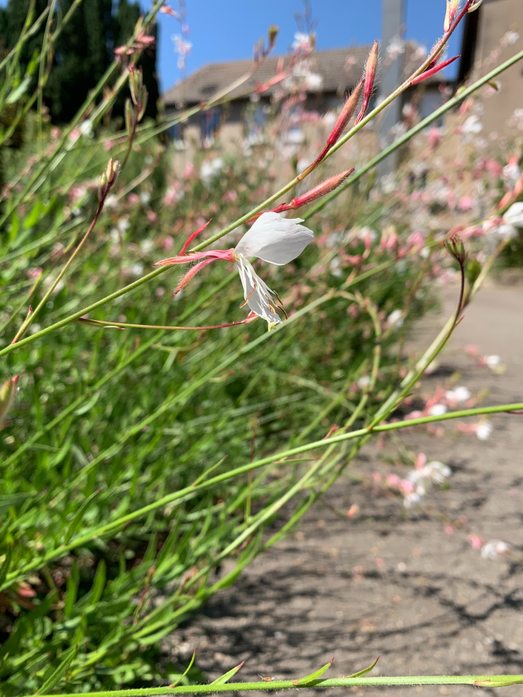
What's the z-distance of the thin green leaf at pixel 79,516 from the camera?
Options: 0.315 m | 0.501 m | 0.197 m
0.501 m
